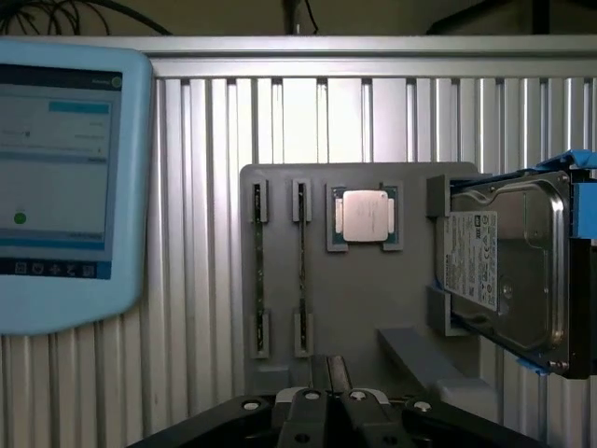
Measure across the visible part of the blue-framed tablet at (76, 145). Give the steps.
Physical size ~ 21.8 cm
Opposite edges: (76, 46), (76, 325)
Apparent size = 325 - 46 = 279 px
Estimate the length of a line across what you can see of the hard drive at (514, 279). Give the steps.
Physical size ~ 10.4 cm
Opposite edges: (510, 176), (518, 356)
Apparent size = sqrt((518 - 510)**2 + (356 - 176)**2) = 180 px
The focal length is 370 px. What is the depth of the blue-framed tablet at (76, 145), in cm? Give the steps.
Distance from the camera = focal length * physical size / apparent size = 370 * 21.8 / 279 = 28.9 cm
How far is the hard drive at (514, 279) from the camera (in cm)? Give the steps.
Distance from the camera = focal length * physical size / apparent size = 370 * 10.4 / 180 = 21.4 cm
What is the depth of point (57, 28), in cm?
117.0
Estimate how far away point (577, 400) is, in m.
0.335
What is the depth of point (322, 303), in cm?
31.9
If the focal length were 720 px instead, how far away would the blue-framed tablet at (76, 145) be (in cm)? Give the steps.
Distance from the camera = focal length * physical size / apparent size = 720 * 21.8 / 279 = 56.3 cm
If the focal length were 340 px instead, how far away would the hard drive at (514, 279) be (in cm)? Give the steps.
Distance from the camera = focal length * physical size / apparent size = 340 * 10.4 / 180 = 19.6 cm
